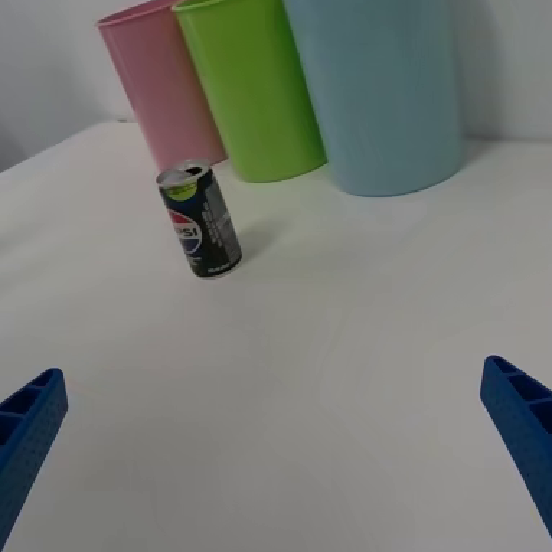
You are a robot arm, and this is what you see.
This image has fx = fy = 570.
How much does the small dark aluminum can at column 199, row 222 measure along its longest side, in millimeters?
110 millimeters
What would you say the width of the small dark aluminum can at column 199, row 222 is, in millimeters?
52 millimeters
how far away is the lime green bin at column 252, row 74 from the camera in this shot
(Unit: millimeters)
631 millimeters
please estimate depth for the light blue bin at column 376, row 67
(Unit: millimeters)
523 millimeters
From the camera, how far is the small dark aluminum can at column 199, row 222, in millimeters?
512 millimeters
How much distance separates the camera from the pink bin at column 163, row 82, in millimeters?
744 millimeters
